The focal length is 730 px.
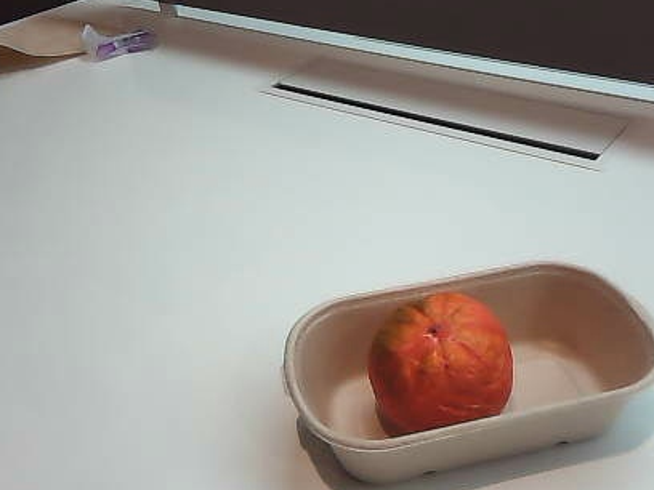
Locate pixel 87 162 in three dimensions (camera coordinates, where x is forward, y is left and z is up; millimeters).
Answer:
(700, 222, 76)

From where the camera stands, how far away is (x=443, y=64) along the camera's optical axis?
83.7cm

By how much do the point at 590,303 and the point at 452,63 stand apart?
1.629 ft

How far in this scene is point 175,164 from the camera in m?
0.68

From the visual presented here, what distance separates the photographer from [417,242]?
1.765 feet

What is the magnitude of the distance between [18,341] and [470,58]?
57.6 cm

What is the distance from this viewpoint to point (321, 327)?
0.40m

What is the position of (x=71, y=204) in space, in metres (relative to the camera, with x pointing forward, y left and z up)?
(0.636, 0.215, 0.034)

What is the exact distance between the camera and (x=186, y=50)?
948mm

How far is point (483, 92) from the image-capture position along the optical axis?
76.0 cm

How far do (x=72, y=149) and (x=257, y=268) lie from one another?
0.30 metres

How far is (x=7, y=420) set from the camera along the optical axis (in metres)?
0.43

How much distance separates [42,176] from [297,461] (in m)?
0.42

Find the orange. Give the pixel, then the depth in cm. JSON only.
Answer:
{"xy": [440, 362], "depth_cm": 34.0}

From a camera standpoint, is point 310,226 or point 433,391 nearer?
point 433,391

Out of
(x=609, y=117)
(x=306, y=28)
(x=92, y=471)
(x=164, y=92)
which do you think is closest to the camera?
(x=92, y=471)

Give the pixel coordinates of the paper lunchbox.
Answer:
[613,389]

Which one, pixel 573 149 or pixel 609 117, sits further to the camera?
pixel 609 117

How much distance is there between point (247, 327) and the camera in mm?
474
